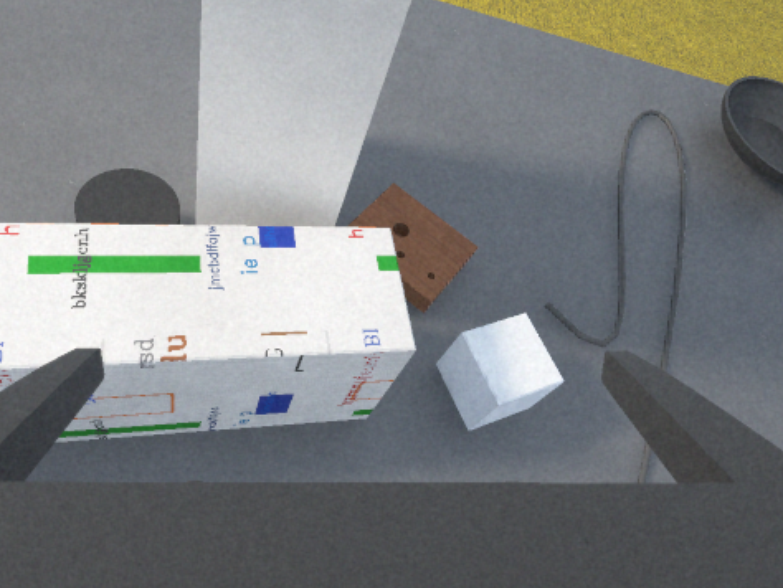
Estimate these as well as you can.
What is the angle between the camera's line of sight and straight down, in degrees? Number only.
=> 34
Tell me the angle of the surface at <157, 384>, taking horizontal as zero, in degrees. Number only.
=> 90
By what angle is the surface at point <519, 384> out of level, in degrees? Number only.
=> 0
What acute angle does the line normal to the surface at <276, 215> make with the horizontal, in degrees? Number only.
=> 0
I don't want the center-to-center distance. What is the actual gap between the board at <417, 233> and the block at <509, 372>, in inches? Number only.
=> 1.1
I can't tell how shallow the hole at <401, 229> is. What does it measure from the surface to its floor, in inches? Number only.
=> 0.4
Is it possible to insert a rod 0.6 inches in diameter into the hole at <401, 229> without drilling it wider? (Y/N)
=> N.
